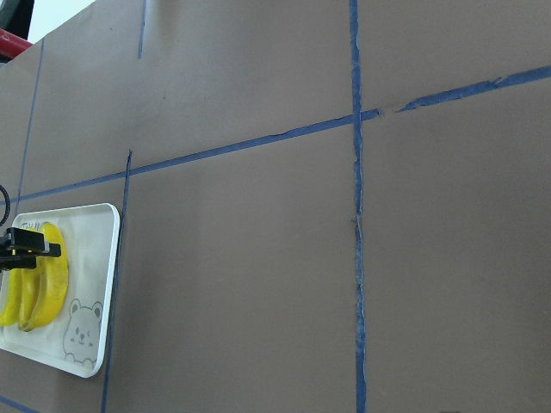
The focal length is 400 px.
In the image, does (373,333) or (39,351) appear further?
(39,351)

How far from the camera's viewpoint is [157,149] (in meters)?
0.61

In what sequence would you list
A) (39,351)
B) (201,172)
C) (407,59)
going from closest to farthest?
(407,59), (201,172), (39,351)

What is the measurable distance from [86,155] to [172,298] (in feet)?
1.20

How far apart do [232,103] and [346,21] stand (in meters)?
0.18

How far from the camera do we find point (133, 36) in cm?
71.1

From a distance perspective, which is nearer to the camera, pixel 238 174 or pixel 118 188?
pixel 238 174

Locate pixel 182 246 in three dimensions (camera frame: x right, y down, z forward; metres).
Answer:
(-0.128, 0.056, 0.539)

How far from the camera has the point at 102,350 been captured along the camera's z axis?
1.942 feet

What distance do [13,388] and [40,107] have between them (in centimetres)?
58.5

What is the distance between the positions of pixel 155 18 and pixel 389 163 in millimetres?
513

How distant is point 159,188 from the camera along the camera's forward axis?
0.59 metres

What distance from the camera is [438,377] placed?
1.077ft

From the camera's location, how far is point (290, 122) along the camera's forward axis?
18.41 inches

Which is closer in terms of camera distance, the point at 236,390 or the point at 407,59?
the point at 407,59

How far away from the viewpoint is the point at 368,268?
1.248 ft

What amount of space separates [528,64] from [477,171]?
0.321ft

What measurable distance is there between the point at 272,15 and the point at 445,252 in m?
0.37

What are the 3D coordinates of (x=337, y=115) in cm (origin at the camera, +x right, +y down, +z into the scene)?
(6.7, -9.7, 43.2)

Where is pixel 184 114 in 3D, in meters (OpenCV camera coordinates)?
(-0.135, -0.134, 0.586)

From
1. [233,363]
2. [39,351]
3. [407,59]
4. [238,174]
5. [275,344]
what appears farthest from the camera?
[39,351]

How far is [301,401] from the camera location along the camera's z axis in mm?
395

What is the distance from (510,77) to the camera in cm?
33.8
